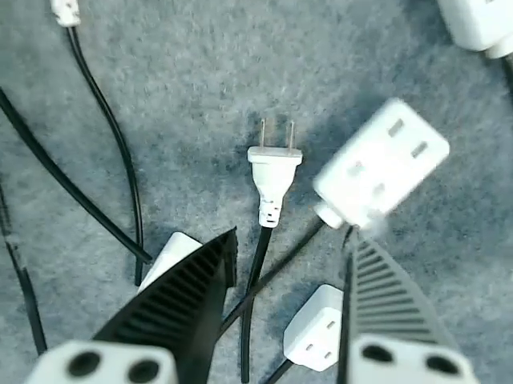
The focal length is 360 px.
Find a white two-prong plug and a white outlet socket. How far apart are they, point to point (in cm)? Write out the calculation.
White two-prong plug: pixel (274, 157), depth ≈ 16.3 cm
White outlet socket: pixel (381, 171), depth ≈ 15.4 cm
Difference in the image plane ≈ 4.5 cm
Depth difference = 16.3 - 15.4 = 0.9 cm
Distance = sqrt(difference in the image plane^2 + depth difference^2) = sqrt(4.5^2 + 0.9^2) = 4.6 cm
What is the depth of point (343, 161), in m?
0.155
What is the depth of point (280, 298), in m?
0.209
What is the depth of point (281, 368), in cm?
22.8
